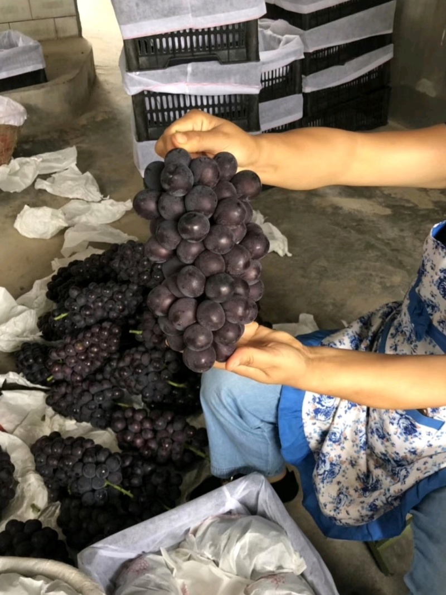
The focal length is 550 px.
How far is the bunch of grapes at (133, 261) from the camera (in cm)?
196.9
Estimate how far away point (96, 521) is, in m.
1.463
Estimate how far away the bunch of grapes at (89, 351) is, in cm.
178.9
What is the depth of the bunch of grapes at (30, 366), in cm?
187.5
